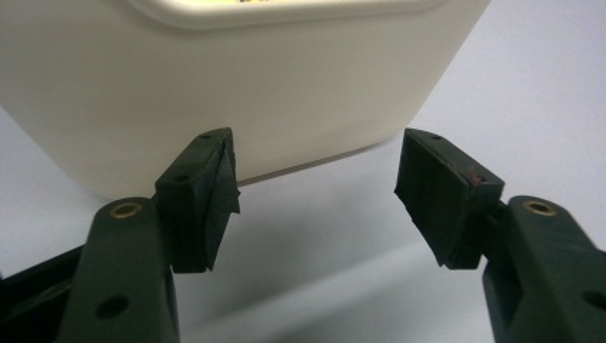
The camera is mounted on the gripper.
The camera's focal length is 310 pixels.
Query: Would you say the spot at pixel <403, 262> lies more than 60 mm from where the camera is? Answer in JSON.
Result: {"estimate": true}
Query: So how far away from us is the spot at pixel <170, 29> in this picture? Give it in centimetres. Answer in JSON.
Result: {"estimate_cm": 6.8}
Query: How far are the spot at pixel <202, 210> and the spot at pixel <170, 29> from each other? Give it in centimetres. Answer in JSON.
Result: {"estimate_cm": 4.3}
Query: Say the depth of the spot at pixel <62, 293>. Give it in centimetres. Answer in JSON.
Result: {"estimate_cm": 6.4}
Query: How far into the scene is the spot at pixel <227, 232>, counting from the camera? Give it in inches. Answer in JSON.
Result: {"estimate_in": 5.1}
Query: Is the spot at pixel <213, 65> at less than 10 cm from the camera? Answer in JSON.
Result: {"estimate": true}
